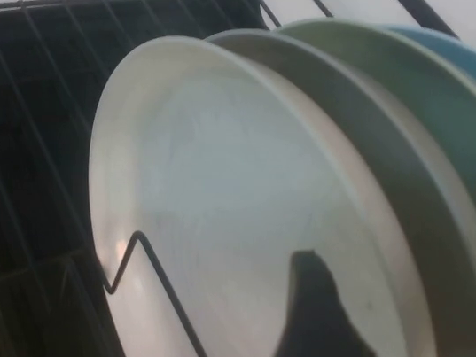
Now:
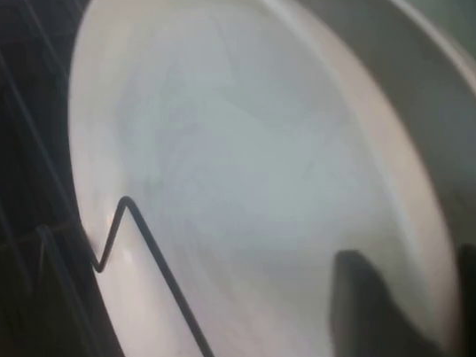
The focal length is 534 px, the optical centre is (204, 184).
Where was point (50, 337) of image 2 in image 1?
[66, 353]
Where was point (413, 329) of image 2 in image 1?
on the gripper
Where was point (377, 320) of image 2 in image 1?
on the gripper
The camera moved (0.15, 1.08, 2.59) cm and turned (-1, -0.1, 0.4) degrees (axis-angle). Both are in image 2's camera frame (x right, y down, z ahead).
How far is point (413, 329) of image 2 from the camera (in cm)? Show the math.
In image 1: it moves with the camera, so can't triangulate
Estimated depth ≈ 8.1 cm
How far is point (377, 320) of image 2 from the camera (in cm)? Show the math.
In image 1: it moves with the camera, so can't triangulate
Estimated depth ≈ 8.3 cm
